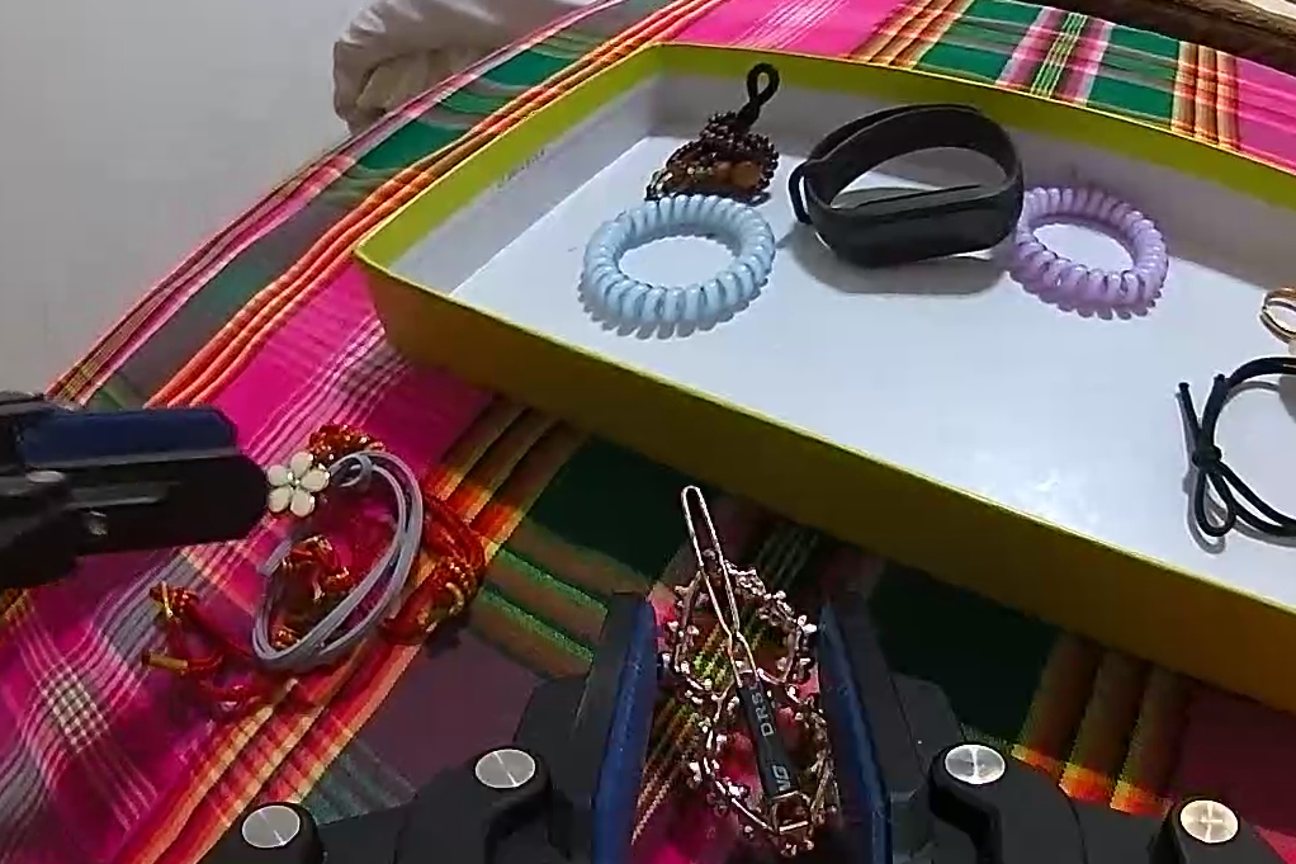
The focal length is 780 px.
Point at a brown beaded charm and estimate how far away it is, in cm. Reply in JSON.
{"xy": [732, 157], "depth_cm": 23.1}
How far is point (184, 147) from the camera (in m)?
1.079
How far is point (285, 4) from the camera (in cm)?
113.3
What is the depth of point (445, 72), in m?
0.684
